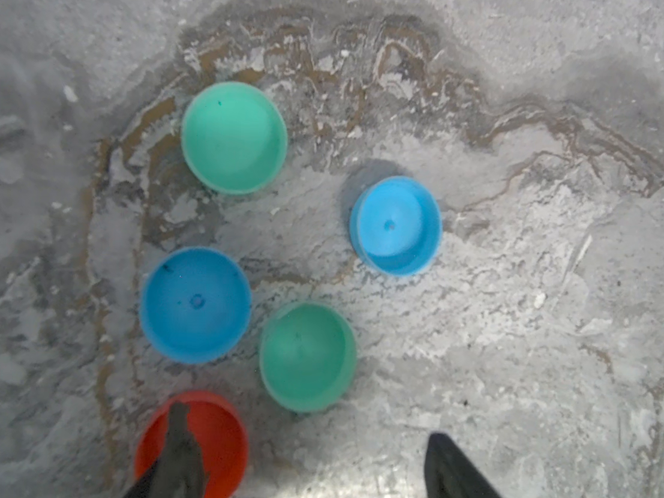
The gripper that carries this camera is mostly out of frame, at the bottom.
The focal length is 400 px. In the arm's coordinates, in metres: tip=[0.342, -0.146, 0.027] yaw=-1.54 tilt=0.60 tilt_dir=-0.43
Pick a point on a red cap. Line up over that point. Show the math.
Red cap: pixel (229, 452)
Going straight down, the gripper lands at: (295, 427)
Offset right in the picture ≈ -0.018 m
Offset up in the picture ≈ -0.001 m
Picture right, in the arm's axes = (cos(yaw), sin(yaw)) = (cos(-1.54), sin(-1.54)) = (0.031, -1.000)
Picture up, in the arm's axes = (-sin(yaw), cos(yaw)) = (1.000, 0.031)
Move = offset right · picture right + offset up · picture up = -0.018 · (0.031, -1.000) + (-0.001) · (1.000, 0.031) = (-0.002, 0.018) m
New position = tip + move = (0.342, -0.146) + (-0.002, 0.018) = (0.340, -0.128) m
Distance to move = √((-0.002)² + 0.018²) = 0.018 m
Already lined up (within 0.02 m)? 0.018 < 0.02, so yes
